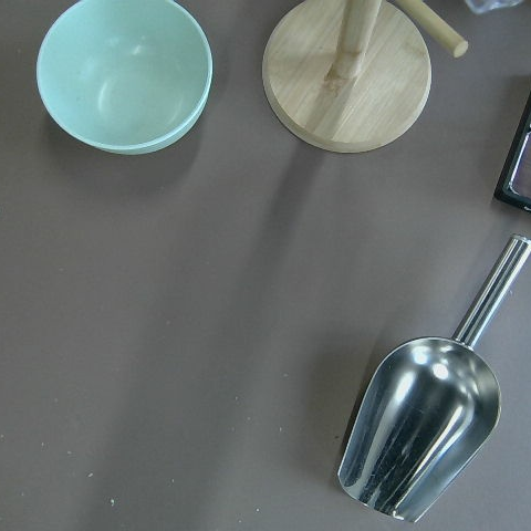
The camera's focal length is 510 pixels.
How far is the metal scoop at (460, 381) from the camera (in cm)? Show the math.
Real span ≈ 8.2 cm
Opposite edges: (404, 344), (499, 407)
Span in pixels = sqrt((499 - 404)^2 + (407 - 344)^2) = 114 px
Distance from the camera = focal length * real span / span in pixels = 510 * 8.2 / 114 = 36.7 cm
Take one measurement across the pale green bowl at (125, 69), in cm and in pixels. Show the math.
Real span ≈ 13.2 cm
Opposite edges: (37, 76), (210, 76)
Span in pixels = 210 - 37 = 173 px
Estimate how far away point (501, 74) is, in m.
0.465
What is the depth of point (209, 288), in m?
0.426
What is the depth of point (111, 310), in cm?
42.1
